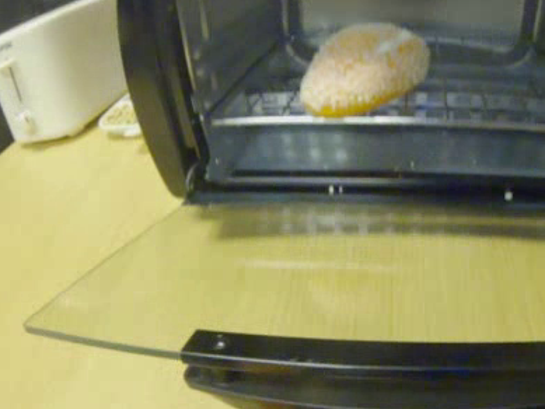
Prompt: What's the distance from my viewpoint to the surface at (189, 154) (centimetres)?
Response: The surface at (189, 154) sits about 27.2 centimetres away.

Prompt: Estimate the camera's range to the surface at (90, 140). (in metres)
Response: It's about 0.450 metres away.

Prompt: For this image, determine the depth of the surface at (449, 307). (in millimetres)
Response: It's roughly 213 millimetres from the lens.

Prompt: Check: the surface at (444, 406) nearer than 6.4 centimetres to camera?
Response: No

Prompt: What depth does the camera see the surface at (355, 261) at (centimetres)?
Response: The depth is 24.8 centimetres.

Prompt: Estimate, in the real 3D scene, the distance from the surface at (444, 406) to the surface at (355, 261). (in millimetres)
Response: About 155 millimetres.

